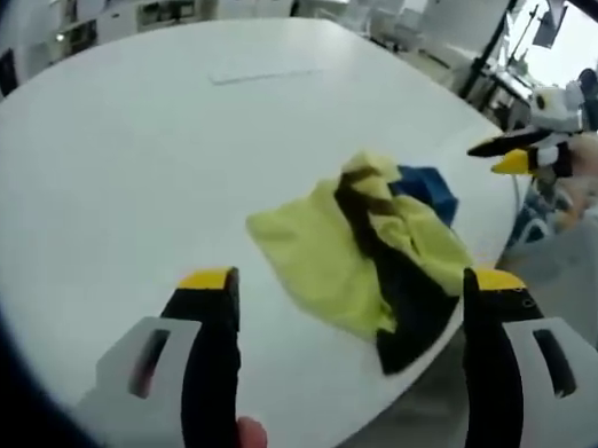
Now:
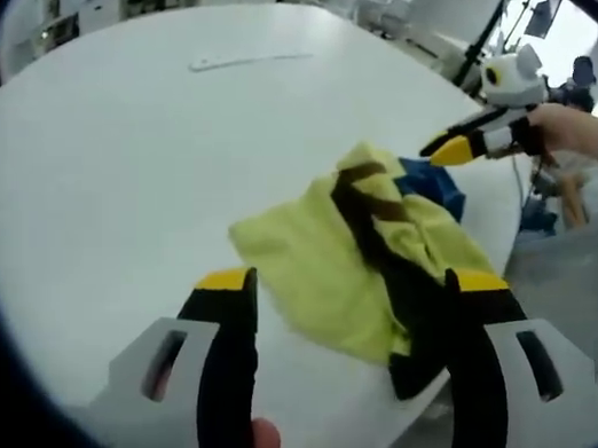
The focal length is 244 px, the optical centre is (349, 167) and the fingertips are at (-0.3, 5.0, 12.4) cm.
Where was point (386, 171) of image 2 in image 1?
[381, 175]
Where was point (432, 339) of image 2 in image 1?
[414, 318]
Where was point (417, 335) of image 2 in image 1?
[400, 314]
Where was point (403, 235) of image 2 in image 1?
[391, 227]
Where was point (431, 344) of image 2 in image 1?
[413, 322]
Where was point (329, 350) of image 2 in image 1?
[325, 323]
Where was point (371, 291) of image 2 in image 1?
[364, 274]
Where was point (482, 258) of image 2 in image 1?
[462, 250]
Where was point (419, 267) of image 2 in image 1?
[405, 255]
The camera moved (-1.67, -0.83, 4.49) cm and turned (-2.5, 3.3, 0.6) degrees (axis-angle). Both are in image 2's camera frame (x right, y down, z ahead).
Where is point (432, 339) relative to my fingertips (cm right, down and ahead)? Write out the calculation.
Match in image 1: (414, 318)
Lens distortion: too large to triangulate
Depth ≈ 15.6 cm
Right of the camera ≈ 6.9 cm
Down from the camera ≈ 14.3 cm
Offset = (right, down, depth) − fingertips = (6.9, 14.3, 15.6) − (-0.3, 5.0, 12.4) = (7.2, 9.3, 3.2) cm
Between the fingers? no
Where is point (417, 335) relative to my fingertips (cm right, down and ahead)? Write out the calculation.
Match in image 1: (400, 314)
Lens distortion: too large to triangulate
Depth ≈ 16.3 cm
Right of the camera ≈ 5.7 cm
Down from the camera ≈ 14.1 cm
Offset = (right, down, depth) − fingertips = (5.7, 14.1, 16.3) − (-0.3, 5.0, 12.4) = (6.0, 9.1, 3.9) cm
Between the fingers? no
